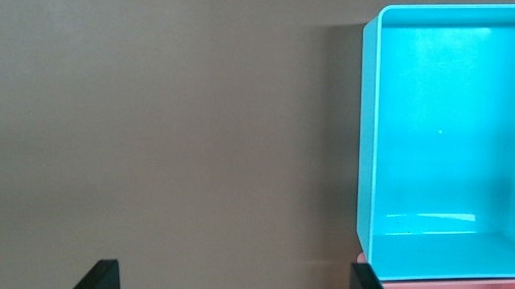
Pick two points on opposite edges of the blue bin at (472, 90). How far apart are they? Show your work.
Real size ≈ 31.7 cm
Edges: (472, 5), (472, 277)
Size in pixels = 277 - 5 = 272 px
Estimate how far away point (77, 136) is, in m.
0.536
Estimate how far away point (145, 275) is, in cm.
57.5
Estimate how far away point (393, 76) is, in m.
0.526
